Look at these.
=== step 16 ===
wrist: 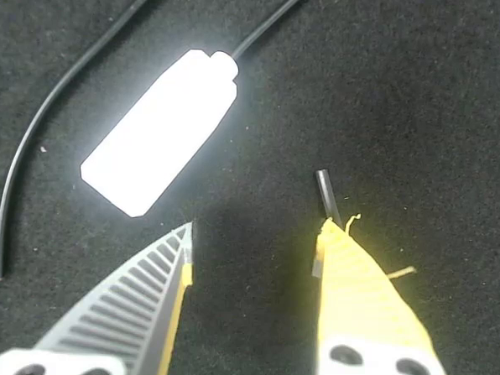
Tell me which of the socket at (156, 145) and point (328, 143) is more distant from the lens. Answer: Point (328, 143)
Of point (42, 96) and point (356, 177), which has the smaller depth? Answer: Point (42, 96)
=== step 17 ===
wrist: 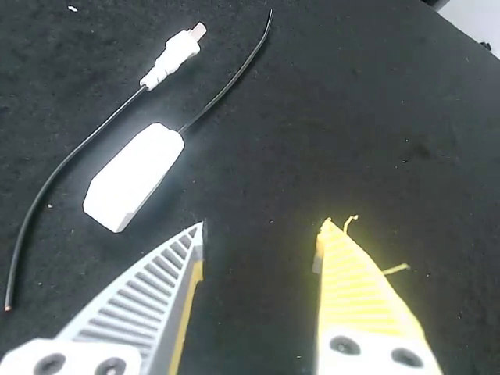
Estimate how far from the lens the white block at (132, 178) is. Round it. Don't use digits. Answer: Fifteen centimetres
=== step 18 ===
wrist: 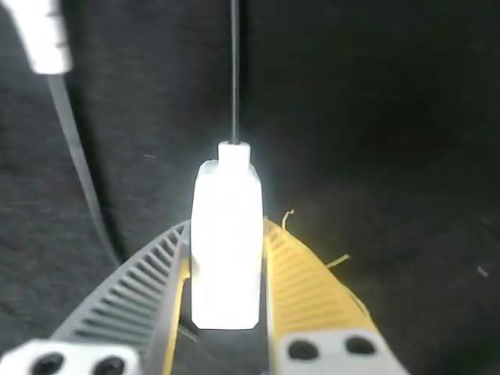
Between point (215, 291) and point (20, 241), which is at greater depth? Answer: Point (20, 241)
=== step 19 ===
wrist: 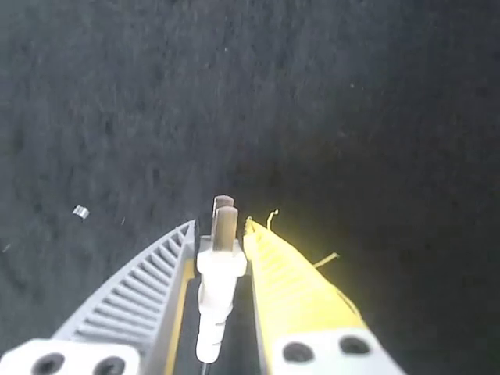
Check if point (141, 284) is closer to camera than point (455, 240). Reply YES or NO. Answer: YES
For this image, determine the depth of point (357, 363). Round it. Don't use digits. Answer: Seven centimetres
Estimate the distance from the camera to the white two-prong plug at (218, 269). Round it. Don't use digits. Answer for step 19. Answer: Eleven centimetres
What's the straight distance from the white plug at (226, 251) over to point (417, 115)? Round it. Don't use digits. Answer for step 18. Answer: Eight centimetres
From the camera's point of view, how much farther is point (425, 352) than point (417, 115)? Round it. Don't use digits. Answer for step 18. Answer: Five centimetres
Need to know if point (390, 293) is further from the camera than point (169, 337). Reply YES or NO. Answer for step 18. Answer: YES
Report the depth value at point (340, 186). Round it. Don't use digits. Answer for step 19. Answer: Thirteen centimetres
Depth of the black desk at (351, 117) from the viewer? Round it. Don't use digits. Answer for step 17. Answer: Twenty-six centimetres
